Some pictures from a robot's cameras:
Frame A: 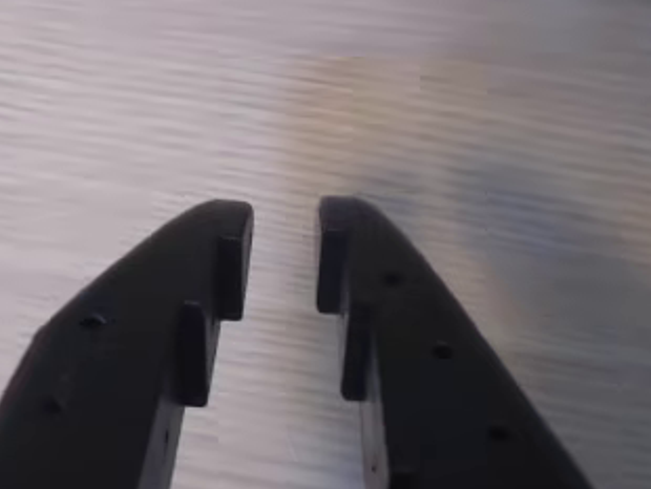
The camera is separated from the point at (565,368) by 0.186 meters.
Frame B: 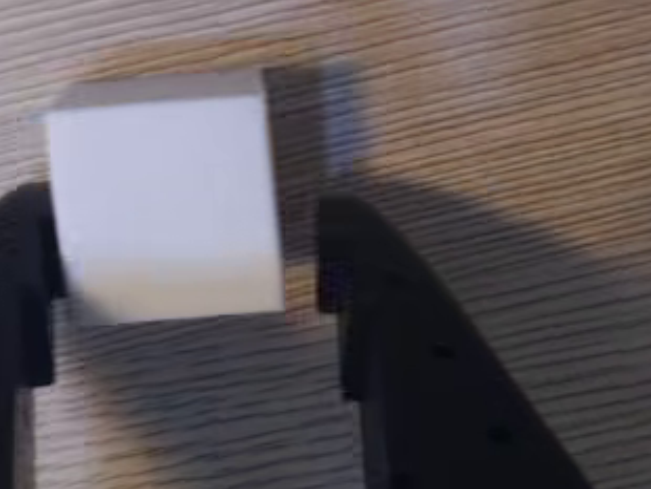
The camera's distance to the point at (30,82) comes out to 0.119 meters.
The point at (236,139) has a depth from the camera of 0.105 meters.
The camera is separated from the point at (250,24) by 0.121 meters.
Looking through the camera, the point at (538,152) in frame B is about 0.129 meters away.
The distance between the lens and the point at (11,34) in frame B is 0.117 meters.
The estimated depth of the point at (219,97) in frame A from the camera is 0.163 meters.
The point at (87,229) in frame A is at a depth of 0.169 meters.
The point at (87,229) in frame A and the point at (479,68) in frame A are 0.076 meters apart.
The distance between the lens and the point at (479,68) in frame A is 0.164 meters.
